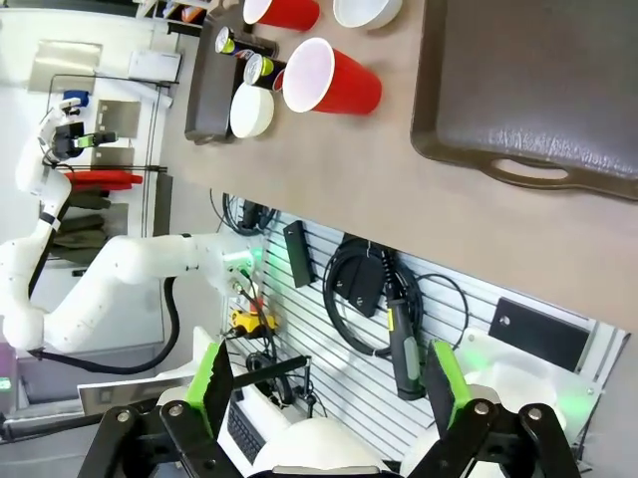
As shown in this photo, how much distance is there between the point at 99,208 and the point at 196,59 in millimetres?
3351

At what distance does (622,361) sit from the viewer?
2.787 feet

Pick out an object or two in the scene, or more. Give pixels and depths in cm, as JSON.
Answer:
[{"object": "slatted panel", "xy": [341, 377], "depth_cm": 76.7}]

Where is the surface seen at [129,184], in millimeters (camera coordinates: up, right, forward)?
(697, -2181, 3612)

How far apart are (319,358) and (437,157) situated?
0.58 meters

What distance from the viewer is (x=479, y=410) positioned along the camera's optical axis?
9.1 centimetres

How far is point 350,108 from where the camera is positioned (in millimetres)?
446

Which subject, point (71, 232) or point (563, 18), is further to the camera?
point (71, 232)

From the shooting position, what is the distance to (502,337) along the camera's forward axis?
0.48 metres

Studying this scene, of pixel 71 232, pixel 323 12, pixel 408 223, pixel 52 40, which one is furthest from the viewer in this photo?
pixel 71 232

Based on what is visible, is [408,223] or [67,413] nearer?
[408,223]

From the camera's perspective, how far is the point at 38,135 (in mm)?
656

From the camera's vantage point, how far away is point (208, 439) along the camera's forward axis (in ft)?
0.27

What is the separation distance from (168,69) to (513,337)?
3912 millimetres

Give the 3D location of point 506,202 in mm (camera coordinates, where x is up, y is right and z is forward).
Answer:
(47, 194, 349)

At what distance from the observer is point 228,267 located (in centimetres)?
95.4

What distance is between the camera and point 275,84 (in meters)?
0.51

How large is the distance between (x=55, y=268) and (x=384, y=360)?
4190 millimetres
